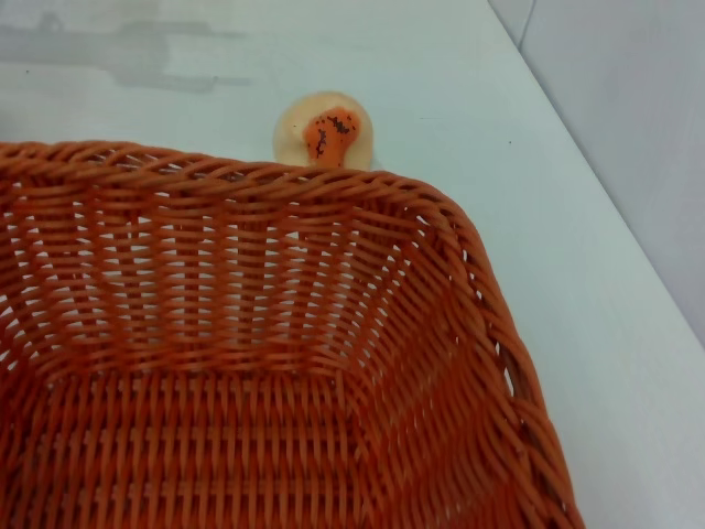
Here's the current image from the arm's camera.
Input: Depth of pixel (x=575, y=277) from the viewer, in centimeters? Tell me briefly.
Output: The camera sees pixel (x=575, y=277) at a depth of 37.4 cm.
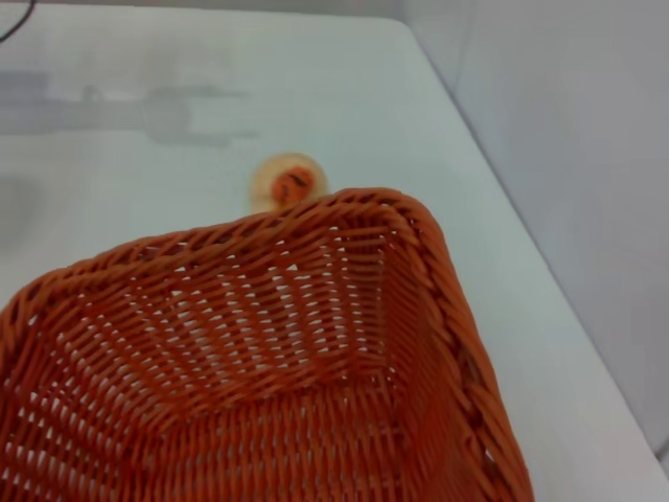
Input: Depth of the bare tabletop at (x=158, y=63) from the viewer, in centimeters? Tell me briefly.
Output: The camera sees the bare tabletop at (x=158, y=63) at a depth of 60.6 cm.
